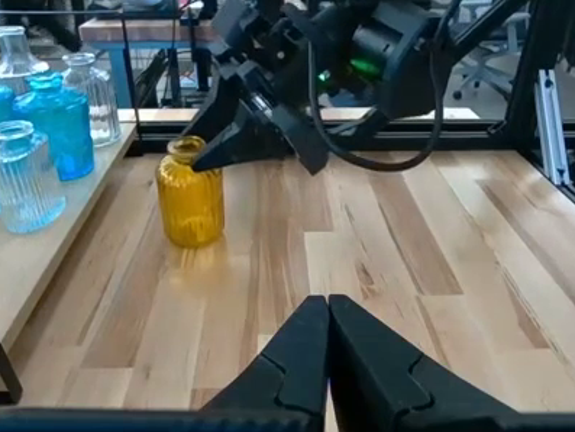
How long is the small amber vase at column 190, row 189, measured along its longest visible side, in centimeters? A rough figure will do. 10
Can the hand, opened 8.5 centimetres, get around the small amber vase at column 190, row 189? yes
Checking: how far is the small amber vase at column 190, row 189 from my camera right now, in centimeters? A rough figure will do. 43
